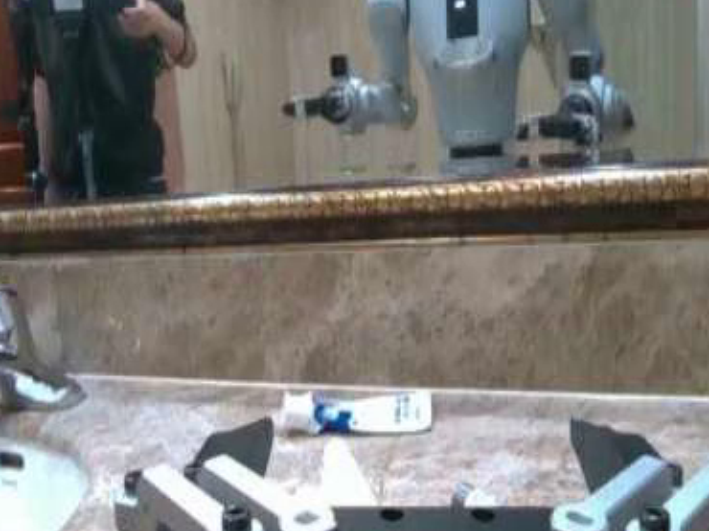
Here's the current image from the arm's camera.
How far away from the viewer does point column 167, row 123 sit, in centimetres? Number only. 230.4
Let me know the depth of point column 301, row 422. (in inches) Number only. 25.6
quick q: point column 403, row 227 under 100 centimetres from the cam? Yes.
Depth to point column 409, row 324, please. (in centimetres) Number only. 70.1
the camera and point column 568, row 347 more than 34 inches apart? No.
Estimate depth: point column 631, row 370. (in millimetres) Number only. 627
